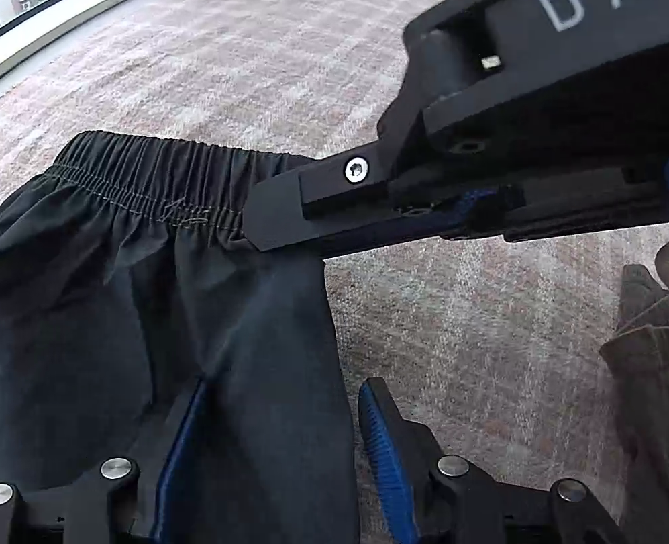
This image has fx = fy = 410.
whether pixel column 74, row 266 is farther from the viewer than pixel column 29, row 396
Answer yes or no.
yes
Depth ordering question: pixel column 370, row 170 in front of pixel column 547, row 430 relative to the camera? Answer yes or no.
yes
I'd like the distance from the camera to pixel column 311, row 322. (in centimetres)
11.8cm
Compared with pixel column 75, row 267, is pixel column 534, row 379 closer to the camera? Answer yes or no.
no
